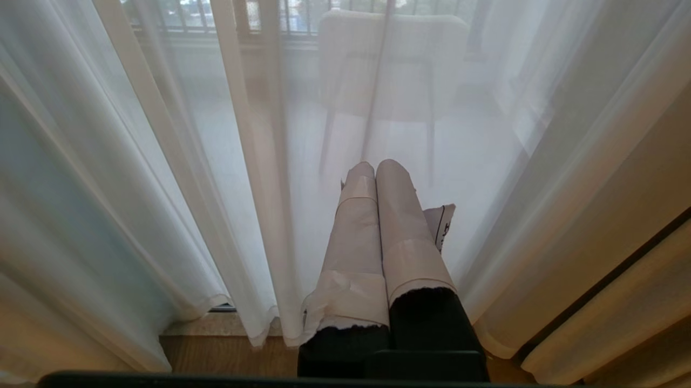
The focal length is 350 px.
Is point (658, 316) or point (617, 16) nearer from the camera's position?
point (617, 16)

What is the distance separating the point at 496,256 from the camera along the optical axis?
2.530 feet

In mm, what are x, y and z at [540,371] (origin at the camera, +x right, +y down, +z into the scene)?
(540, 490, 970)

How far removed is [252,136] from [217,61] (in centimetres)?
11.1

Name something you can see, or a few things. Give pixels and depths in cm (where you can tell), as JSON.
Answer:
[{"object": "curtains", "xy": [162, 161]}, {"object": "pale chair", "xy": [388, 64]}, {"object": "thicker beige drape", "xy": [610, 301], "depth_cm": 71.3}]

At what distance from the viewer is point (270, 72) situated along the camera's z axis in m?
0.464

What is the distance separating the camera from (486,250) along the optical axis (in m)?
0.807

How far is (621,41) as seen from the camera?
1.601ft

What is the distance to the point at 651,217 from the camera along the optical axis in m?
0.618

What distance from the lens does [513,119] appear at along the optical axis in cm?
61.0

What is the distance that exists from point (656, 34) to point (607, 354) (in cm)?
69.8

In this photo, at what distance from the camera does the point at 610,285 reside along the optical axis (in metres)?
0.701

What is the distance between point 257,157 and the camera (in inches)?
21.79

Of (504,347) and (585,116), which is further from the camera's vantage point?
(504,347)

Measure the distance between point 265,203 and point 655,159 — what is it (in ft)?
2.107

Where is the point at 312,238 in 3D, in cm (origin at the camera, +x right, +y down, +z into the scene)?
(-7.0, 9.0, 73.1)

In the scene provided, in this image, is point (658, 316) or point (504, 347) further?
point (504, 347)

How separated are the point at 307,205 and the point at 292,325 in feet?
1.415
